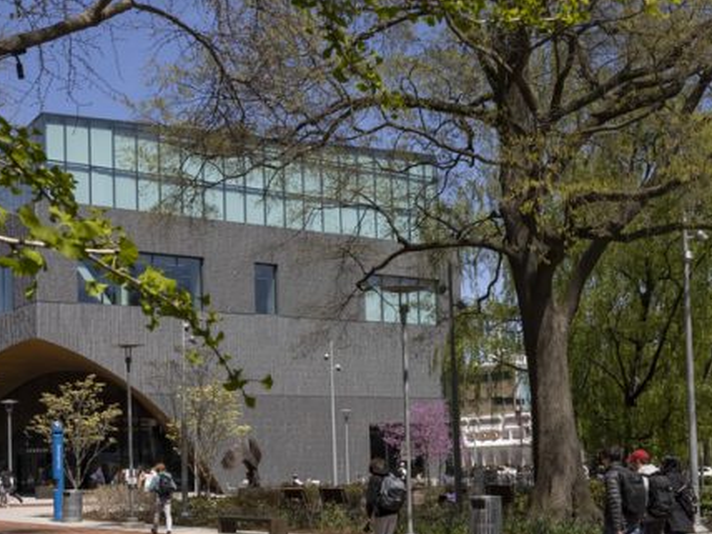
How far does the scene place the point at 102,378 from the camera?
62.1 meters

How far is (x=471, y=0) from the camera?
8988 mm

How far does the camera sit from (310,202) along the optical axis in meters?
25.0

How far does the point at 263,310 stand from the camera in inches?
2449

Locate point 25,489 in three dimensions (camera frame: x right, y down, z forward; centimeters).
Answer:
(-1795, 1215, 7227)

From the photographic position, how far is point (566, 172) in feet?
73.9

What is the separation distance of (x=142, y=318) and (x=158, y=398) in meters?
3.74

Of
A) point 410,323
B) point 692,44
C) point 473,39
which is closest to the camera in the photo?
point 473,39

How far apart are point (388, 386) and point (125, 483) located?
2390 cm

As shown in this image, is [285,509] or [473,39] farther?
[285,509]

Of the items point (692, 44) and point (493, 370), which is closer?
point (692, 44)

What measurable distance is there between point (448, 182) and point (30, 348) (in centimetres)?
3879

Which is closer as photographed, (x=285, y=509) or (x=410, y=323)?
(x=285, y=509)

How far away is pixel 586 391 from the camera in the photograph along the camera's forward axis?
3454 cm

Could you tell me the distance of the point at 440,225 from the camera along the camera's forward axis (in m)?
27.4

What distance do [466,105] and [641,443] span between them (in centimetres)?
1552

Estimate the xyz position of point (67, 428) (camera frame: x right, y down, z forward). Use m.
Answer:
(-12.43, 6.98, 57.32)

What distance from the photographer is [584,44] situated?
2194 centimetres

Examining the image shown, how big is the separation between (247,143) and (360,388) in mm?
45837

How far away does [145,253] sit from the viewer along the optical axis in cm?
5480

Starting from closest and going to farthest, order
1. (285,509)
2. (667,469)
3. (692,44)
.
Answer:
(667,469), (692,44), (285,509)

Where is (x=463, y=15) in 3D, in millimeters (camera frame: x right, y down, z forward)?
(760, -1768, 9387)

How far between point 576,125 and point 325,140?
23.5ft
